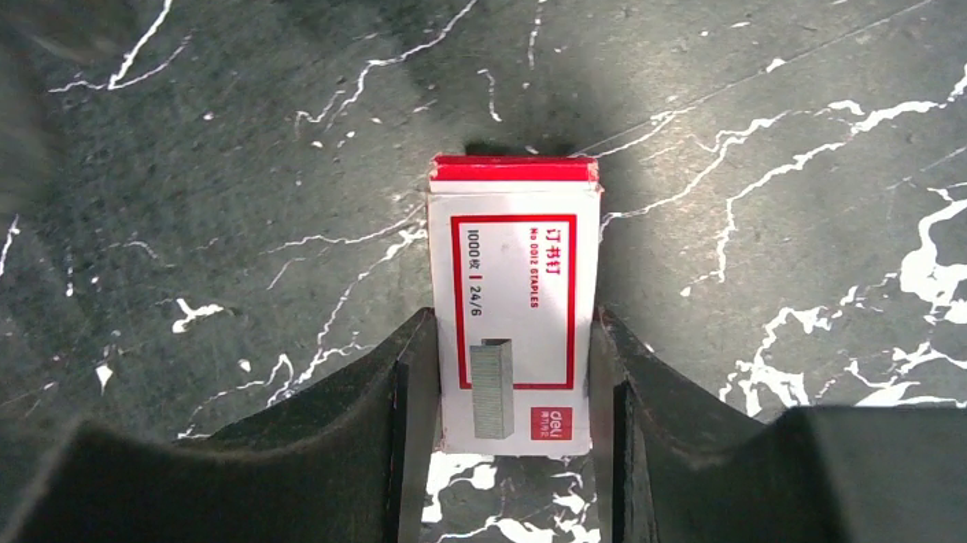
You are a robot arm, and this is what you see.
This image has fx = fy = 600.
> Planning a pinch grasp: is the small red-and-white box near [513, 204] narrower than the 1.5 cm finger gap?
nope
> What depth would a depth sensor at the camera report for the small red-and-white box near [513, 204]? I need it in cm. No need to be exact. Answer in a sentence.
It's about 13 cm away.
